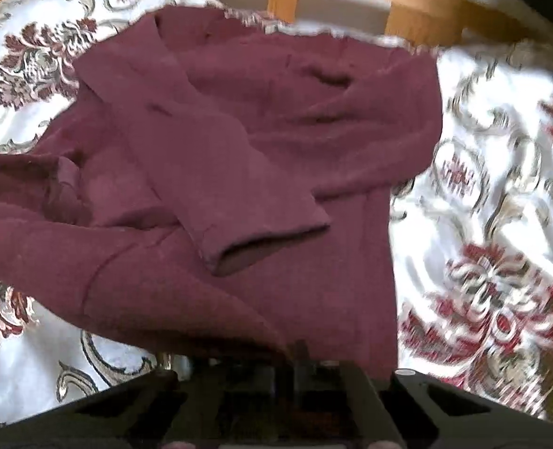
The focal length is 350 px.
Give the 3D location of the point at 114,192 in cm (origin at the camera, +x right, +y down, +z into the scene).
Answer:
(-12.0, -2.6, 24.0)

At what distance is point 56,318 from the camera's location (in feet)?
0.488

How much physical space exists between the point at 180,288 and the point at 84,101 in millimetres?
324

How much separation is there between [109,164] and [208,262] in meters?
0.139

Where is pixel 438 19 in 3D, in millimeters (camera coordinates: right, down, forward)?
(246, -329, 438)

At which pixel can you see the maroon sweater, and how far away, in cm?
[232, 149], 26.7 cm

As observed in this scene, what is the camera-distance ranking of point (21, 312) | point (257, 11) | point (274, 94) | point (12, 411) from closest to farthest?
point (12, 411)
point (21, 312)
point (274, 94)
point (257, 11)

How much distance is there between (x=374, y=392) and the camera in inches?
3.04

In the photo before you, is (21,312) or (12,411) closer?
(12,411)

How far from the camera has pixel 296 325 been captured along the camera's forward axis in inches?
6.93

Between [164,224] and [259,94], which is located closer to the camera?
[164,224]

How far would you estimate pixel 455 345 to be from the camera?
0.583 ft

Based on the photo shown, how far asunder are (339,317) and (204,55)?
36.0cm

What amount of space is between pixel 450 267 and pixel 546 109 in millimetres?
237

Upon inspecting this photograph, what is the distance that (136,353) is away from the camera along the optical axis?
14.3 cm

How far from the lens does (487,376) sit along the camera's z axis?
0.531 ft

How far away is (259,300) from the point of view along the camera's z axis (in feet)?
0.608

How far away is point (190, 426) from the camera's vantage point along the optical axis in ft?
0.198
